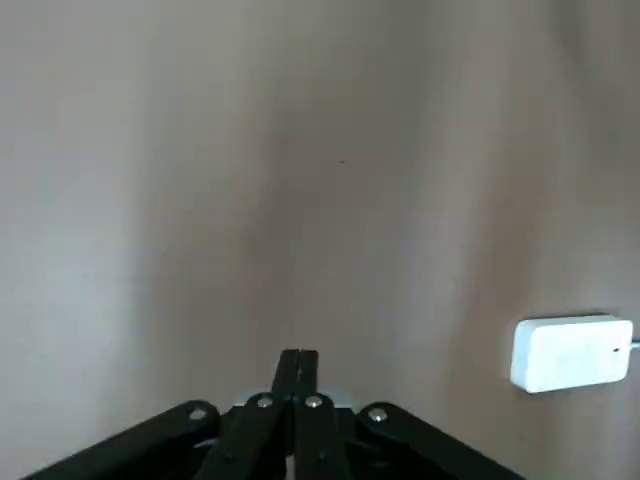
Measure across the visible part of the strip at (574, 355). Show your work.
True span ≈ 9.5 cm
Edge pixels: (571, 316), (577, 387)
Span in pixels = √((577 - 571)² + (387 - 316)²) = 71 px
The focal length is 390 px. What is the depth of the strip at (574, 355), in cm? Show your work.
Distance from the camera = focal length × true span / span in pixels = 390 × 9.5 / 71 = 52.2 cm
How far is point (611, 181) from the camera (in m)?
0.529
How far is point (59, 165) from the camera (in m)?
0.313
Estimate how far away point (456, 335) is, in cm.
46.9
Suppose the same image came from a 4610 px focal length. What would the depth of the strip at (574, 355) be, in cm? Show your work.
Distance from the camera = focal length × true span / span in pixels = 4610 × 9.5 / 71 = 616.8 cm
